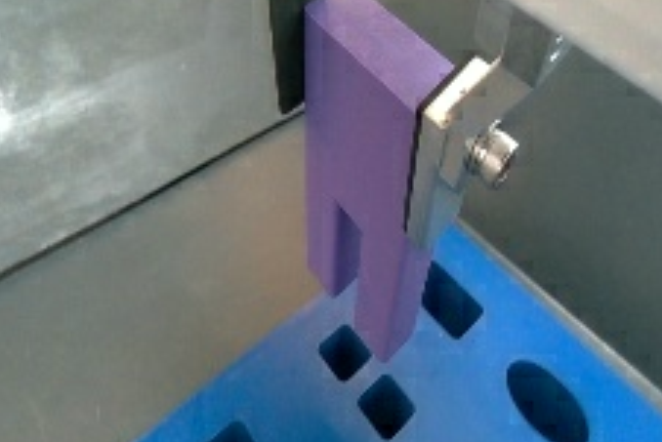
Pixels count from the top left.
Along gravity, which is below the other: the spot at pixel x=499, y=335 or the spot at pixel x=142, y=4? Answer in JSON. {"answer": "spot at pixel x=499, y=335"}
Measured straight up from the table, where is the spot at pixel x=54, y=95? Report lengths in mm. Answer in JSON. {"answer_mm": 62}
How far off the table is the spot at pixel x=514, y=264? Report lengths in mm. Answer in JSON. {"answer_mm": 0}
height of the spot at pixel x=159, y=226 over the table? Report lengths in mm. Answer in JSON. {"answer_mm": 0}
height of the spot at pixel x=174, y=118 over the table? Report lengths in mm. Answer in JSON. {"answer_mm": 30}
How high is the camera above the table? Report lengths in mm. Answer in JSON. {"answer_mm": 257}
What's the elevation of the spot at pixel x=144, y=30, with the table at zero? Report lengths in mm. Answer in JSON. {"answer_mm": 74}
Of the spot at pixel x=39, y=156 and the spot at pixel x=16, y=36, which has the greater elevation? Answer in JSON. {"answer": "spot at pixel x=16, y=36"}
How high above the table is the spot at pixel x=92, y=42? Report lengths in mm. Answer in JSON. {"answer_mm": 77}
